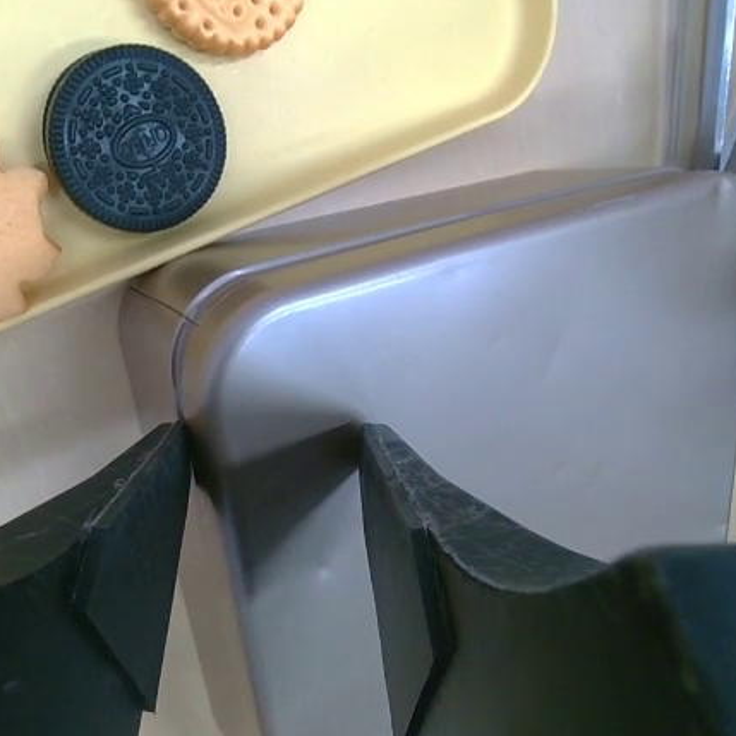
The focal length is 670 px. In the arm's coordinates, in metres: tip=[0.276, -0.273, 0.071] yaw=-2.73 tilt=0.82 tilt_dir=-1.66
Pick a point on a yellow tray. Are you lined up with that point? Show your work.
Yellow tray: at (419, 42)
Where the gripper would land if lowered straight down: (273, 434)
Offset right in the image ≈ 0.078 m
Offset up in the image ≈ 0.103 m
Image right, in the arm's axes = (cos(yaw), sin(yaw)) = (cos(-2.73), sin(-2.73)) = (-0.916, -0.400)
Image up, in the arm's axes = (-sin(yaw), cos(yaw)) = (0.400, -0.916)
Move = offset right × image right + offset up × image up = 0.078 × (-0.916, -0.400) + 0.103 × (0.400, -0.916) = (-0.030, -0.126) m
New position = tip + move = (0.276, -0.273) + (-0.030, -0.126) = (0.246, -0.399) m
Distance to move = √((-0.030)² + (-0.126)²) = 0.130 m
Lined up (within 0.02 m)? 0.130 ≥ 0.02, so no
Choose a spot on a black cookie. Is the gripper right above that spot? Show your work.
Black cookie: at (132, 120)
Where the gripper would land if lowered straight down: (273, 434)
Offset right in the image ≈ -0.017 m
Offset up in the image ≈ 0.072 m
Image right, in the arm's axes = (cos(yaw), sin(yaw)) = (cos(-2.73), sin(-2.73)) = (-0.916, -0.400)
Image up, in the arm's axes = (-sin(yaw), cos(yaw)) = (0.400, -0.916)
Move = offset right × image right + offset up × image up = -0.017 × (-0.916, -0.400) + 0.072 × (0.400, -0.916) = (0.044, -0.059) m
New position = tip + move = (0.276, -0.273) + (0.044, -0.059) = (0.320, -0.332) m
Distance to move = √(0.044² + (-0.059)²) = 0.074 m
Lined up (within 0.02 m)? 0.074 ≥ 0.02, so no
